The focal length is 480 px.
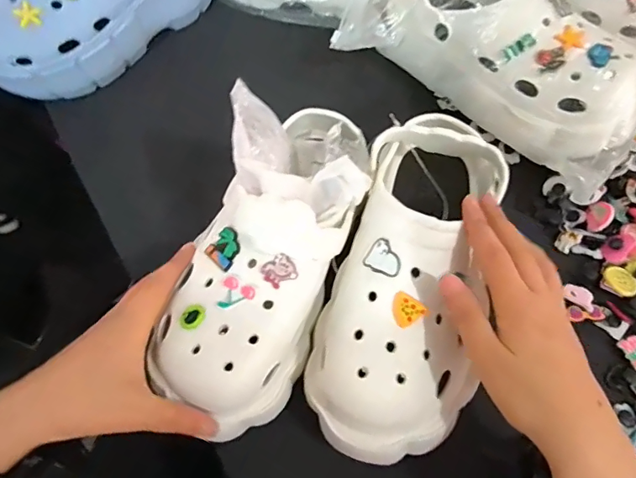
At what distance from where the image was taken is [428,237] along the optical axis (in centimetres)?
32.7

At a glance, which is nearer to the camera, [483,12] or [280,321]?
[280,321]

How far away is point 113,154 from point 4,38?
141 mm

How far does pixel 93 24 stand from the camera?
46.1 centimetres

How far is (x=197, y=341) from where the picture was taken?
0.322 metres

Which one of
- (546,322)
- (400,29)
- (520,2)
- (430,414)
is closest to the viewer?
(546,322)

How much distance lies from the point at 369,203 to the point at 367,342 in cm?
10.4

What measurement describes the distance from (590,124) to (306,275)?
11.18 inches

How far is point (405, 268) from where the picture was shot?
326 millimetres

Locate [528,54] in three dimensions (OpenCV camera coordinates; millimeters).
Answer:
(184, -161, 415)

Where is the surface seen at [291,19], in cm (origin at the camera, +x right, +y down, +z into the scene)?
(-3.0, -25.3, 54.9)

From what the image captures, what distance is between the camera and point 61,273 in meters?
0.836

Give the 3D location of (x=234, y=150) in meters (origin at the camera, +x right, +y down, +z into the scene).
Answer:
(-0.056, -0.059, 0.319)

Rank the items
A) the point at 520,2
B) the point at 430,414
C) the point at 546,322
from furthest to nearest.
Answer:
the point at 520,2
the point at 430,414
the point at 546,322

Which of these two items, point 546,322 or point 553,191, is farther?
point 553,191

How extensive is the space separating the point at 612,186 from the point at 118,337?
44.2cm

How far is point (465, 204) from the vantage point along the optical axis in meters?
0.325

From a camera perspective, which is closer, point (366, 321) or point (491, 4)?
point (366, 321)

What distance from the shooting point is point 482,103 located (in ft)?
1.464

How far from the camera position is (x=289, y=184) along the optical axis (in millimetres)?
320

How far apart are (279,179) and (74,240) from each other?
662 mm

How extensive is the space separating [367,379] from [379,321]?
0.038 m

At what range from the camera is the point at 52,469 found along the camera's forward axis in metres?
0.341
